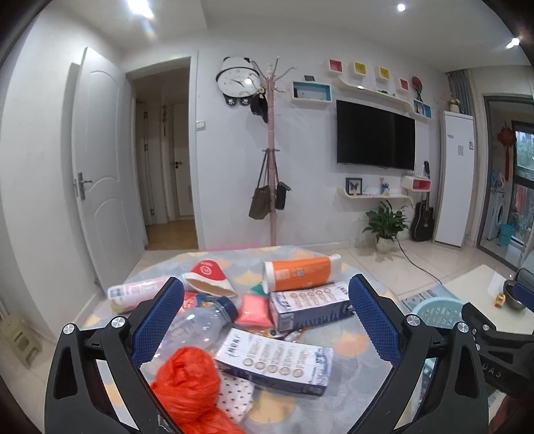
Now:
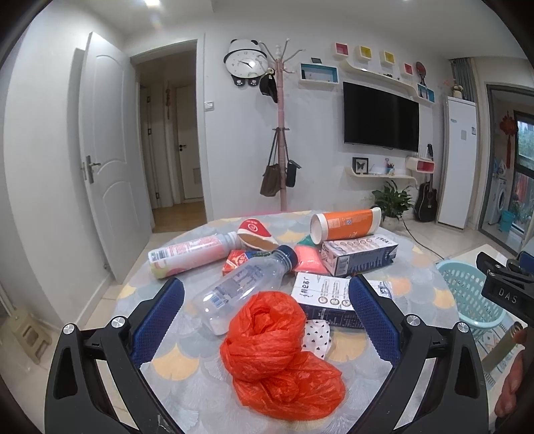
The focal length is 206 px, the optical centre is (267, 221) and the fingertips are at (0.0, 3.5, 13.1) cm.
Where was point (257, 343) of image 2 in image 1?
[171, 394]
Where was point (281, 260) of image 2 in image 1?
[217, 313]
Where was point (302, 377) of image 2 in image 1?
[210, 430]
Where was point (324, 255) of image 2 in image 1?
[271, 306]
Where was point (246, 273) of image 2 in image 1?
[179, 325]
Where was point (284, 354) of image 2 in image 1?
[191, 410]
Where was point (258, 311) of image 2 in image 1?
[179, 365]
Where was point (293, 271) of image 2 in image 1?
[234, 323]
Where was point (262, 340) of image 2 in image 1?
[175, 394]
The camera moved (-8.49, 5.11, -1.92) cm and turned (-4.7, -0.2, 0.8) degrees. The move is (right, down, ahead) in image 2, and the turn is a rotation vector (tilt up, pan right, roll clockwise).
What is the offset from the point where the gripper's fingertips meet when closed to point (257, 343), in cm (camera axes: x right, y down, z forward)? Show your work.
Same point in image 1: (171, 394)
Lens distortion: too large to triangulate
Estimated depth ≈ 16.5 cm
Right of the camera ≈ -0.9 cm
Down from the camera ≈ 11.2 cm
Offset = (right, down, depth) − fingertips = (-0.9, 11.2, 16.5) − (0.0, 3.5, 13.1) = (-0.9, 7.7, 3.4) cm
Between the fingers? no
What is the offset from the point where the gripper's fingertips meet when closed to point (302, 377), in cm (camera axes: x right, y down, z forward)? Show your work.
Same point in image 1: (210, 430)
Lens distortion: too large to triangulate
Estimated depth ≈ 14.8 cm
Right of the camera ≈ 3.2 cm
Down from the camera ≈ 14.4 cm
Offset = (right, down, depth) − fingertips = (3.2, 14.4, 14.8) − (0.0, 3.5, 13.1) = (3.2, 10.9, 1.7) cm
Between the fingers? no
